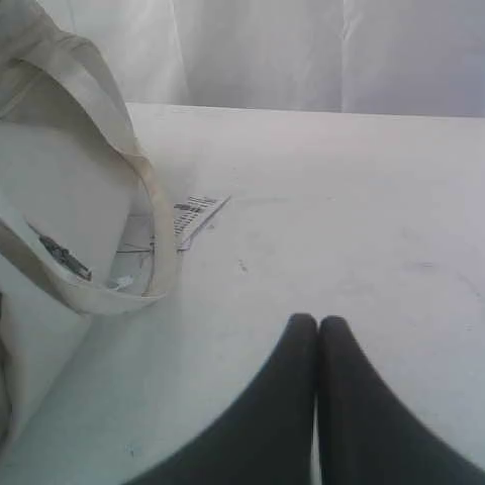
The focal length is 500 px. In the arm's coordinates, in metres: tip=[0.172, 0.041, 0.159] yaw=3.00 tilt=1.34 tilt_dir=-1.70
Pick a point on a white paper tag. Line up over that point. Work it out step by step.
White paper tag: pixel (195, 211)
Spot straight below the gripper: below the image
Error right in the image ≈ -0.123 m
Error up in the image ≈ 0.330 m
Image right, in the arm's axes = (cos(yaw), sin(yaw)) = (cos(3.00), sin(3.00)) = (-0.990, 0.141)
Image up, in the arm's axes = (-sin(yaw), cos(yaw)) = (-0.141, -0.990)
Move = error right × image right + error up × image up = -0.123 × (-0.990, 0.141) + 0.330 × (-0.141, -0.990) = (0.075, -0.344) m
Target = tip + move = (0.172, 0.041) + (0.075, -0.344) = (0.247, -0.303) m
Distance to move = √(0.075² + (-0.344)²) = 0.352 m
Lined up before moving (within 0.02 m)? 0.352 ≥ 0.02, so no
